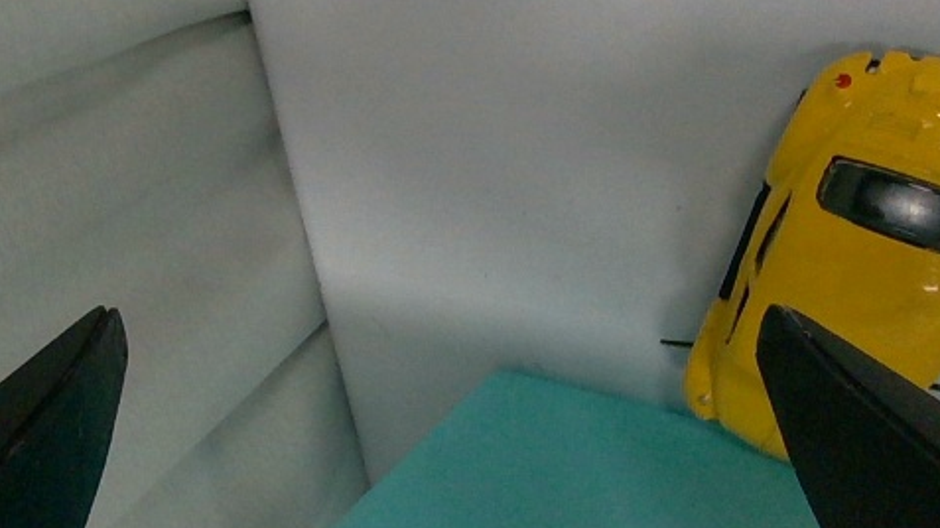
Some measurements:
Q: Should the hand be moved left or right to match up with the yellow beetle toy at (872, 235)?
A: right
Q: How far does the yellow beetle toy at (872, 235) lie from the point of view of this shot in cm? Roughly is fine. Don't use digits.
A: fifteen centimetres
